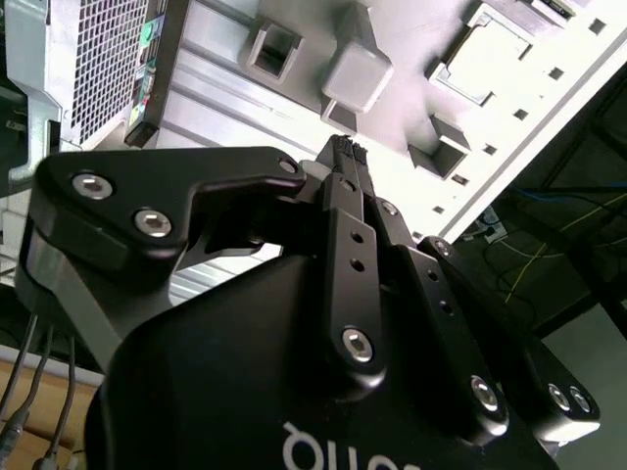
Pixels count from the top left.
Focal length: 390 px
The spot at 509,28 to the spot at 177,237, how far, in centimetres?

32cm.

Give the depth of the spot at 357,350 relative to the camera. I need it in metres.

0.07m.

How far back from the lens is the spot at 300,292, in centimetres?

9cm.

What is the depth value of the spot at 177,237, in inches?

3in.

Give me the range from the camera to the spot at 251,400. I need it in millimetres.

60mm.

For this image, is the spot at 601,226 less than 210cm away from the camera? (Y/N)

Y.

